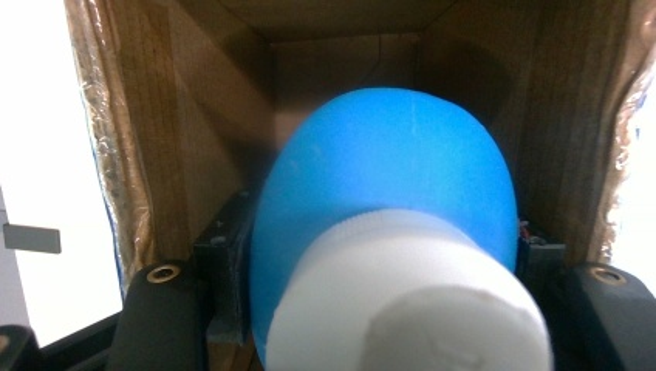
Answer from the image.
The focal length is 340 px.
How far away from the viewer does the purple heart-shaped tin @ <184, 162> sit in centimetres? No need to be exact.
I don't see a purple heart-shaped tin.
Which one's further back, the point at <358, 70> or the point at <379, 152>?
the point at <358, 70>
Check whether the distance from the camera to the blue bottle @ <387, 170> exceeds 3cm. True or false?
true
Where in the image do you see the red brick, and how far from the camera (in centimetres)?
I don't see a red brick.
